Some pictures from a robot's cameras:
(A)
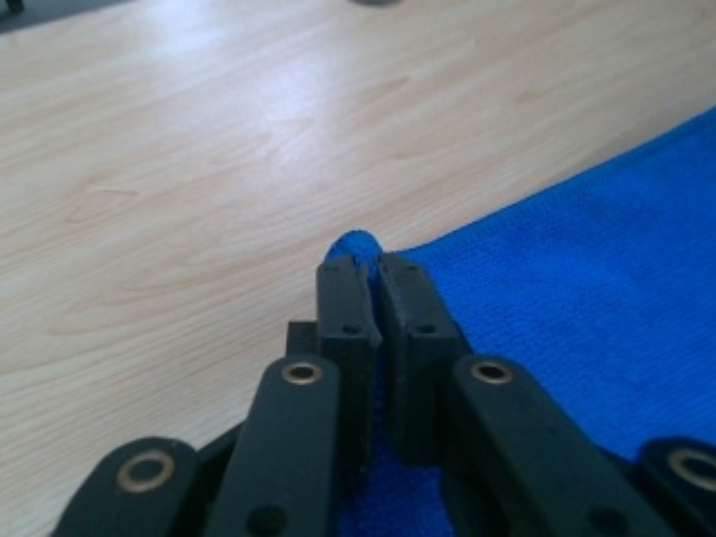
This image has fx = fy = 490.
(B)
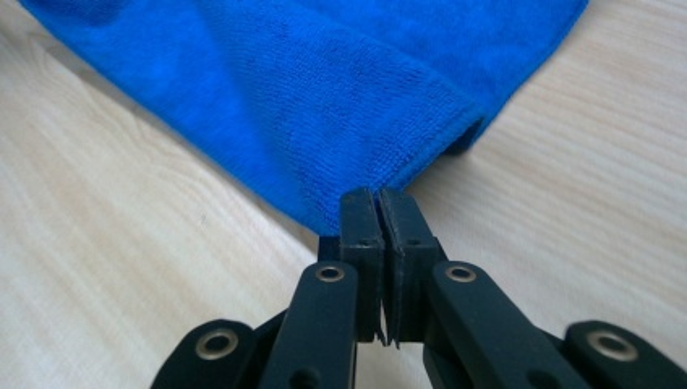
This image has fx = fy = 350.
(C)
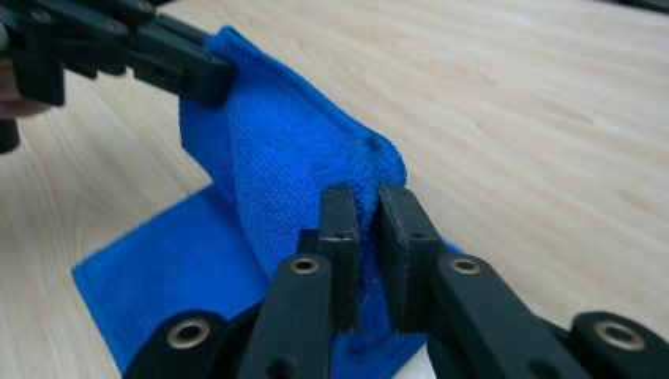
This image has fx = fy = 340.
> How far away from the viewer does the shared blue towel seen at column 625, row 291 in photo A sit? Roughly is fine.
Roughly 18 centimetres.
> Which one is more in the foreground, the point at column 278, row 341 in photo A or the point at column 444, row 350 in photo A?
That would be the point at column 444, row 350 in photo A.
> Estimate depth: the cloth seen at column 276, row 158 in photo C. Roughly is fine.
Close to 13 centimetres.
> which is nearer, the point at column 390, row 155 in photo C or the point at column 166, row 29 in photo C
The point at column 390, row 155 in photo C is nearer.
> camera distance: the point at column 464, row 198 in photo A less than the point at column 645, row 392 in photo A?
Nope
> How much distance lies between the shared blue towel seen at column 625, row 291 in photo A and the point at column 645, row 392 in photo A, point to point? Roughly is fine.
My estimate is 4 centimetres.
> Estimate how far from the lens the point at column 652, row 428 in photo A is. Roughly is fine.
About 15 centimetres from the camera.
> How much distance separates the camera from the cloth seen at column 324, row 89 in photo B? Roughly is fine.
Approximately 16 centimetres.
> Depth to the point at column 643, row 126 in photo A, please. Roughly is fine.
Its depth is about 28 centimetres.
